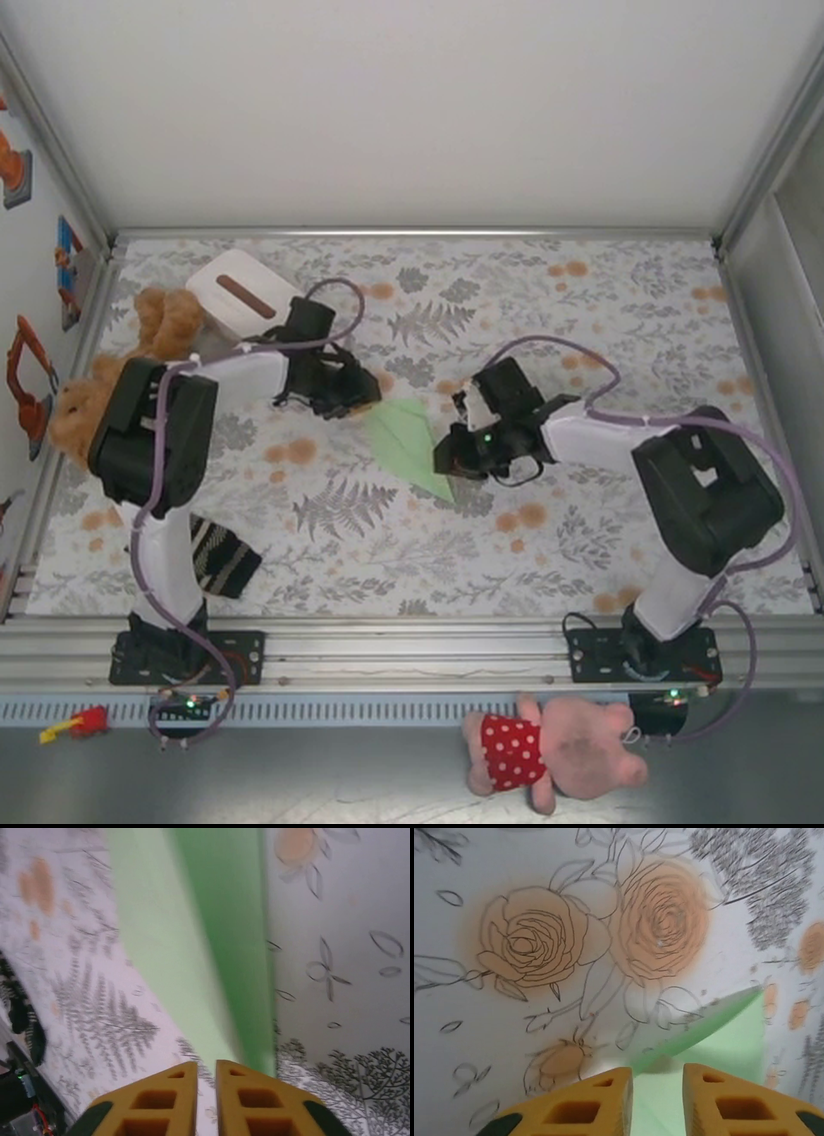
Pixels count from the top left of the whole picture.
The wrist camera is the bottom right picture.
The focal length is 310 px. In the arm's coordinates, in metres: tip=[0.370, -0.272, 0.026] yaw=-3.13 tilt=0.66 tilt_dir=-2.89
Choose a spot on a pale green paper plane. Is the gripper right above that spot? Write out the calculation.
Pale green paper plane: pixel (732, 1028)
Going straight down, the gripper lands at: (628, 1055)
Offset right in the picture ≈ 0.056 m
Offset up in the picture ≈ -0.009 m (measured in the arm's xy plane; from this camera angle, the point appears above the landing spot)
Picture right, in the arm's axes = (cos(yaw), sin(yaw)) = (cos(-3.13), sin(-3.13)) = (-1.000, -0.012)
Picture up, in the arm's axes = (-sin(yaw), cos(yaw)) = (0.012, -1.000)
Move = offset right · picture right + offset up · picture up = 0.056 · (-1.000, -0.012) + (-0.009) · (0.012, -1.000) = (-0.056, 0.008) m
New position = tip + move = (0.370, -0.272) + (-0.056, 0.008) = (0.314, -0.264) m
Length of the move = √((-0.056)² + 0.008²) = 0.057 m
Lined up (within 0.02 m)? 0.057 ≥ 0.02, so no
